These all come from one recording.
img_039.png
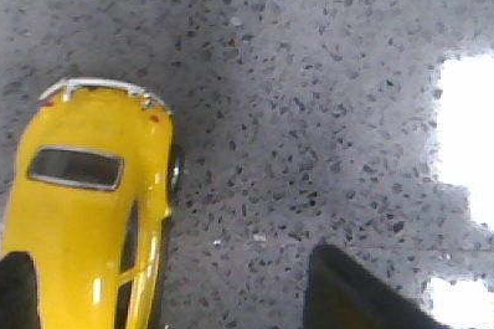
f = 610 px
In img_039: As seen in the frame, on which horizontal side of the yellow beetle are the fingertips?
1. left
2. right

2

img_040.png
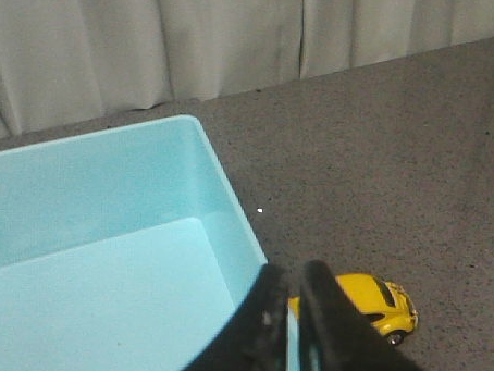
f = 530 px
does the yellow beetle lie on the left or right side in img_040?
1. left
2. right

2

